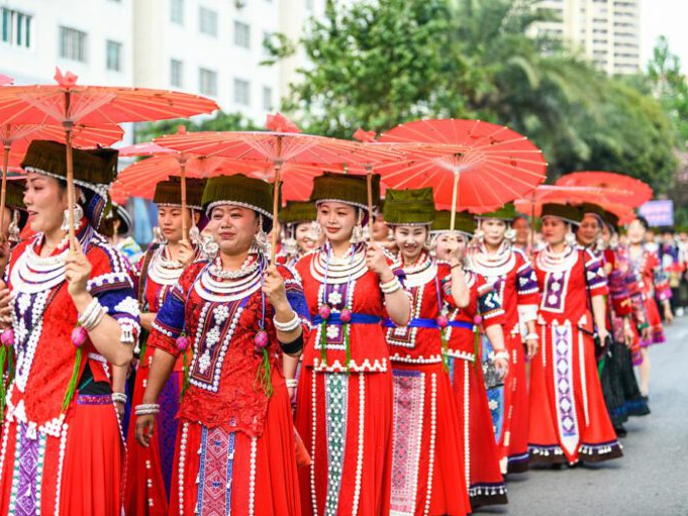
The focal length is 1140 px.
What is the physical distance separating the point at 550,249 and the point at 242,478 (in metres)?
5.67

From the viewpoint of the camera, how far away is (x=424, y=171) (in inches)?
301

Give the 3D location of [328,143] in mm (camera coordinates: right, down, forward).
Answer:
(-72, -541, 5414)

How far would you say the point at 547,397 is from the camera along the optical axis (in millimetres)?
10011

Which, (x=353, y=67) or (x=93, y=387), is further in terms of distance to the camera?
(x=353, y=67)

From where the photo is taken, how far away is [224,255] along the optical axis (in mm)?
5387

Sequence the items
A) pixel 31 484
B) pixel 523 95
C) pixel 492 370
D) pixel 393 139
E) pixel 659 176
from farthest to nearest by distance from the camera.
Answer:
pixel 659 176
pixel 523 95
pixel 492 370
pixel 393 139
pixel 31 484

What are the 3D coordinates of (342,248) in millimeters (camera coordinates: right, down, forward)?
(-6, -53, 6633)

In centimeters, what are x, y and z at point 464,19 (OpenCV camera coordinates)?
(304, -604, 2897)

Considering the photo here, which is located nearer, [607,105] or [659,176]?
[607,105]

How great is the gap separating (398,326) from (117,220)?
2600 millimetres

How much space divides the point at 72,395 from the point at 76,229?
70cm

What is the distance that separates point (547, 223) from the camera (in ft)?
33.3

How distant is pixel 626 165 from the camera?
4002cm

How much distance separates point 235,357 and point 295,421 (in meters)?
1.64

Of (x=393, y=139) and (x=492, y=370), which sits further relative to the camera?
(x=492, y=370)

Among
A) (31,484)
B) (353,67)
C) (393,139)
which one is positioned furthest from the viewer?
(353,67)

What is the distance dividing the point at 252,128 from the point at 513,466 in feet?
77.5

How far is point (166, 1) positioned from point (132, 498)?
1337 inches

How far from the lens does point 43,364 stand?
4.67m

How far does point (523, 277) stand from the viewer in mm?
9202

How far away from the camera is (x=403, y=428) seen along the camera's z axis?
7.41m

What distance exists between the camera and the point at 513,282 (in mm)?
9208
